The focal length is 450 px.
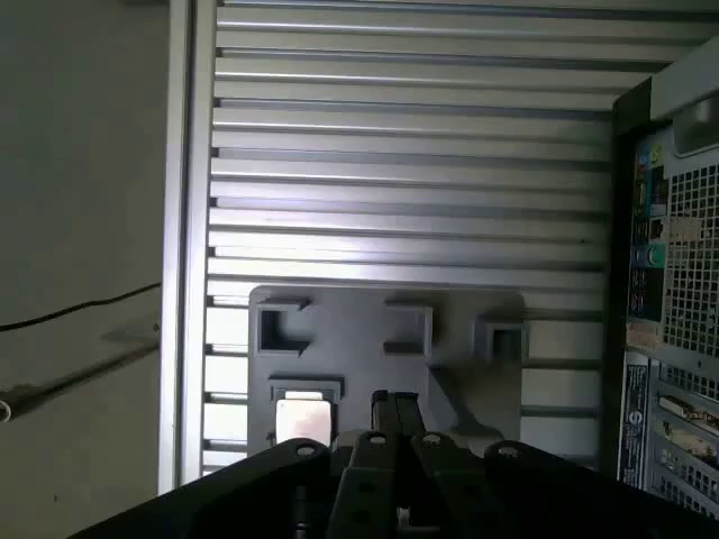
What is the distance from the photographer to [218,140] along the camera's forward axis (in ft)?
1.167

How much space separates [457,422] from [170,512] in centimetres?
17.5

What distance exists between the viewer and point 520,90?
0.350m

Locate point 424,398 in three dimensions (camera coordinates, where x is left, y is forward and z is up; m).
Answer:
(-0.050, 0.353, -0.098)

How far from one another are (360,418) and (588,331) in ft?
0.643

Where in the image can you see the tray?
(360,364)

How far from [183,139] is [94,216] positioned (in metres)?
1.014

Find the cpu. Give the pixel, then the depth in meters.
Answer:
[303, 422], 0.340 meters

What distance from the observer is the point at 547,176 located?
1.153ft

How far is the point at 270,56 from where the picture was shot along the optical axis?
35.4 centimetres

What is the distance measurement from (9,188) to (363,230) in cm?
128.3

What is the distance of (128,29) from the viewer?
1.177m

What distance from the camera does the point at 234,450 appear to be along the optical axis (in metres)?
0.364

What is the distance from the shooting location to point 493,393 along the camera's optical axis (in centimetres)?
35.3

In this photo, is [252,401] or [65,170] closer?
[252,401]

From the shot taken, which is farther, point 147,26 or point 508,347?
point 147,26

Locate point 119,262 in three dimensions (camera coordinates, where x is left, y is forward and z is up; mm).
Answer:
(651, 1191, 34)

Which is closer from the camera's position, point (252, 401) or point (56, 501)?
point (252, 401)

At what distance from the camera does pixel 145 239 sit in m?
1.188
